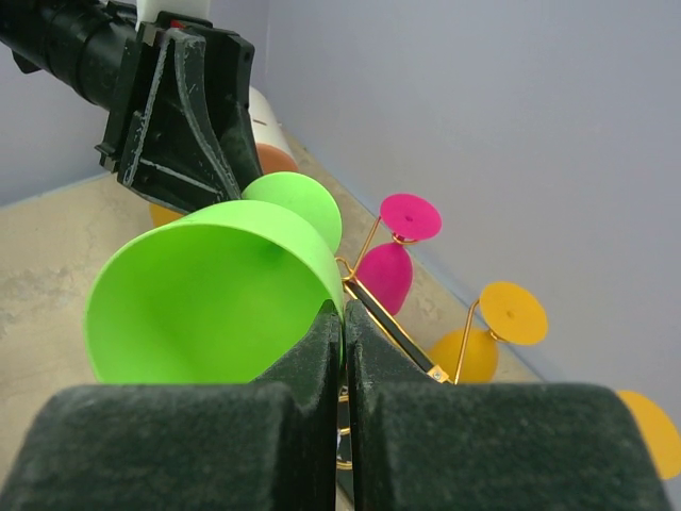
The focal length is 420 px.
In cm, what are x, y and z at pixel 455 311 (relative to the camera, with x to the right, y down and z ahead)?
(20.0, 9.3, 77.0)

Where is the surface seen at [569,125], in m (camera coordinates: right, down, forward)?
(0.283, -0.173, 0.527)

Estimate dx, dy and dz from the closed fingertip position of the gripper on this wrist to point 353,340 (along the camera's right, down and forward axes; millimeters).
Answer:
(3, 4, -46)

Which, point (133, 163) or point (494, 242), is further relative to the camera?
point (494, 242)

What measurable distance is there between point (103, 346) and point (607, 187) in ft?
1.898

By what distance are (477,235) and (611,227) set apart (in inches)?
8.38

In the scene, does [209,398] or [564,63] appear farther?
[564,63]

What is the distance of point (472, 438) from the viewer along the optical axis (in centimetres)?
3.2

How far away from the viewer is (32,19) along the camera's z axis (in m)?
0.240

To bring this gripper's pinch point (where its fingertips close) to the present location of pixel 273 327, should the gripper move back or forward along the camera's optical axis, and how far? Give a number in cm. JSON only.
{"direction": "forward", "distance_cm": 3.8}

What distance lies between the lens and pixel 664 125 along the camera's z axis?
453 mm

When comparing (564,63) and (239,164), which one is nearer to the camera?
(239,164)

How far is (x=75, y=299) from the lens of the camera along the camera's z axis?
654 millimetres

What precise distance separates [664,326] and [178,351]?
61.6cm

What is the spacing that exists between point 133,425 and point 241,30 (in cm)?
97.4

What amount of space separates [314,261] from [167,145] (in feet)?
0.558

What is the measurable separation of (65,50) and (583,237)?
23.71 inches

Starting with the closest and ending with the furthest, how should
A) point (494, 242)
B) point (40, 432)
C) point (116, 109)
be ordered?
point (40, 432)
point (116, 109)
point (494, 242)

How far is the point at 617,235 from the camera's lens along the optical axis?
0.539 m

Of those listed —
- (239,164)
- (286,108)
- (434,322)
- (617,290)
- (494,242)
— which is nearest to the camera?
(239,164)

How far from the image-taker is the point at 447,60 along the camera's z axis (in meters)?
0.616

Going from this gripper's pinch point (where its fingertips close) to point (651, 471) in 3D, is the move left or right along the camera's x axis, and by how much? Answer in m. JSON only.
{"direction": "right", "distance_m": 0.024}

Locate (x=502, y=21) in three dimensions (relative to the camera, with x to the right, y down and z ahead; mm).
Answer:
(201, -309, 534)

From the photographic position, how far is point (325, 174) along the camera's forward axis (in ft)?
3.081

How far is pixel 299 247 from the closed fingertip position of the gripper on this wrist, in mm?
31

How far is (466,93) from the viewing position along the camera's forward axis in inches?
24.25

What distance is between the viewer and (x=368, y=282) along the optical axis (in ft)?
1.819
